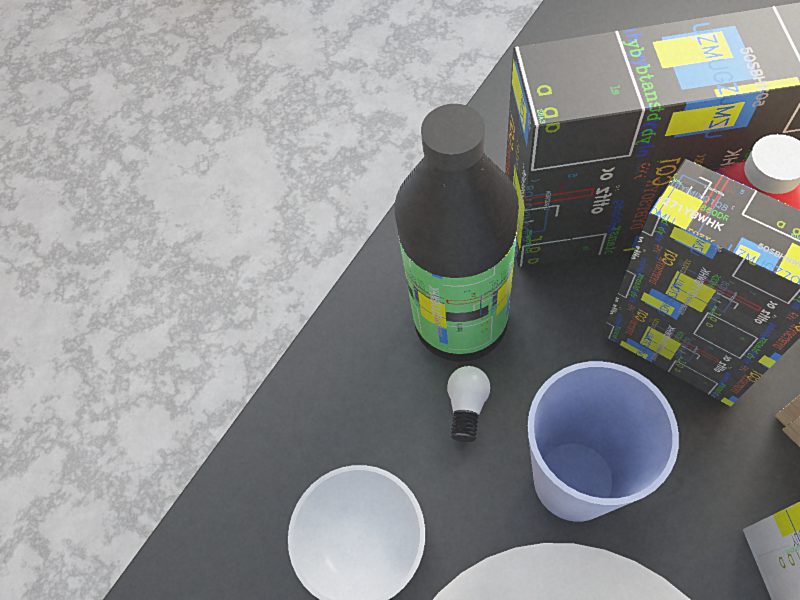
<question>From this vantage point, how far off is the bottle at <457, 237>?</question>
<answer>About 37.2 centimeters</answer>
<question>how far apart the cup at <599, 439> and the bottle at <457, 237></question>
<answer>About 17.4 centimeters</answer>
<question>what is distance of the cup at <599, 439> to the camera</question>
<answer>About 45.4 centimeters</answer>
<question>So how far away from us is the bulb at <467, 401> in this picture?</question>
<answer>About 47.2 centimeters</answer>
<question>nearer the camera? the point at <354, 174> or the bowl at <356, 535></question>
<answer>The bowl at <356, 535></answer>
<question>Answer this for the image: the point at <291, 493> closer to the camera than the point at <591, 383>? Write 1 for yes and 0 for no.</question>
<answer>0</answer>
<question>Tell me the distance from the viewpoint to the point at <217, 68>.</question>
<answer>About 182.1 centimeters</answer>
<question>Give the depth of the point at <669, 423> relative to the camera.</question>
<answer>About 36.5 centimeters</answer>
